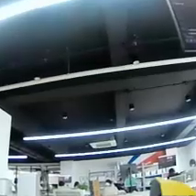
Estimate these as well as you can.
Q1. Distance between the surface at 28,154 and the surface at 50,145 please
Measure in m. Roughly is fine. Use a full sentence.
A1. The straight-line distance between the surface at 28,154 and the surface at 50,145 is 0.65 m.

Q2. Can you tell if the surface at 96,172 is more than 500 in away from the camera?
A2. No

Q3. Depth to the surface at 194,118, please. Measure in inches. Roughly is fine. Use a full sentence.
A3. The distance from the camera to the surface at 194,118 is 216 in.

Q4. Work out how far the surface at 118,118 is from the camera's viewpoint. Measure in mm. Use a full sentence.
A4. The surface at 118,118 lies at roughly 5080 mm from the camera.

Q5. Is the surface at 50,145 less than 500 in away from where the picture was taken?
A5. Yes

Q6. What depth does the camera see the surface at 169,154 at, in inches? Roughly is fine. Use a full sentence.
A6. The distance from the camera to the surface at 169,154 is 242 in.

